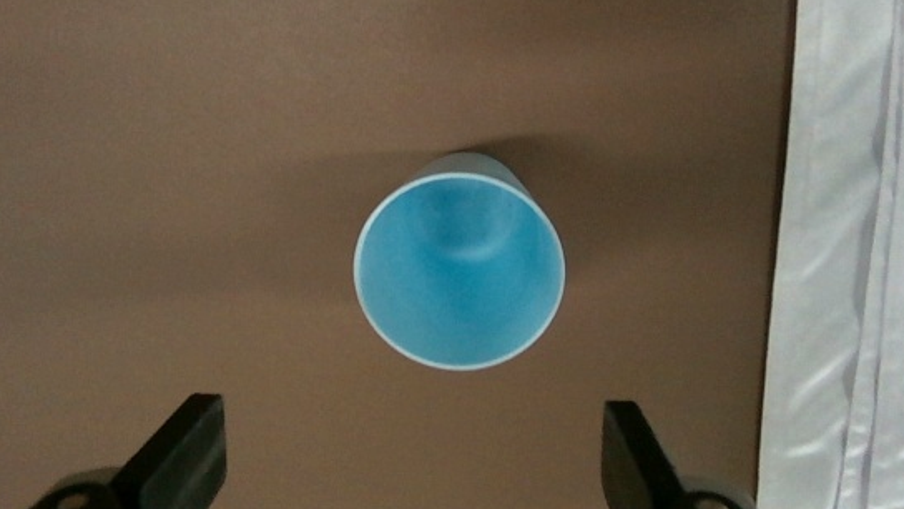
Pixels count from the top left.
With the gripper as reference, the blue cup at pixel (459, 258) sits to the right.
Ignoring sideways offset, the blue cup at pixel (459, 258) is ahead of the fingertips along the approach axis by 0.158 m.
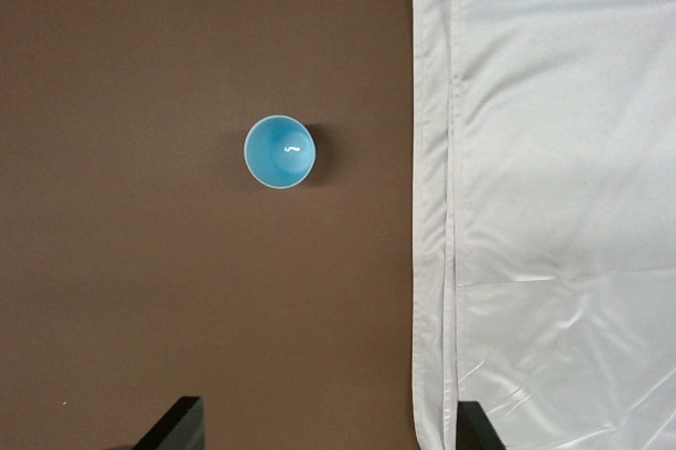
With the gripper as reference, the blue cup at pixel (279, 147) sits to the left.
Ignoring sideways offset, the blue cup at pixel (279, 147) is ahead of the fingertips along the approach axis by 0.391 m.
